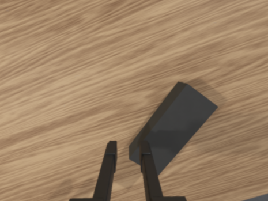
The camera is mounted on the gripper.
Judging by eye, point column 61, row 93 is 16.9 cm from the camera.
The range from the camera to the block at column 173, row 124 is 15.3 cm.
Of point column 201, row 119 and point column 246, row 138, the one farther from the camera is point column 246, row 138.
The block at column 173, row 124 and point column 131, row 21 sit about 13.1 cm from each other.
Point column 67, row 45 appears at a camera distance of 15.6 cm.
Looking through the camera, point column 131, row 21 is about 15.2 cm away.
The camera sees point column 232, row 44 at a depth of 16.2 cm.
Straight-line distance, point column 67, row 45 to point column 232, row 44: 20.3 cm.
